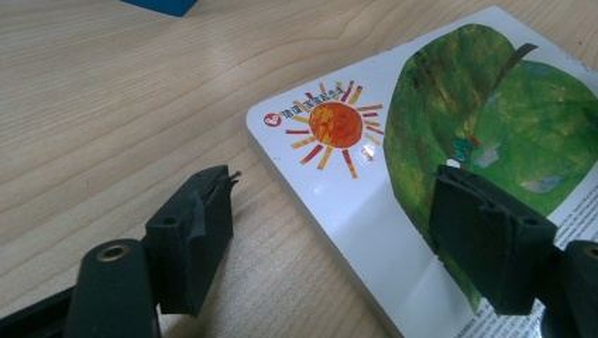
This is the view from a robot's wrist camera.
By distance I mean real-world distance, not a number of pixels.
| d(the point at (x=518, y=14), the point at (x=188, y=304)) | 0.280 m |
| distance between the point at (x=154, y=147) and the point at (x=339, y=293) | 0.087 m |
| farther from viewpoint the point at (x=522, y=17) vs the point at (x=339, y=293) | the point at (x=522, y=17) |
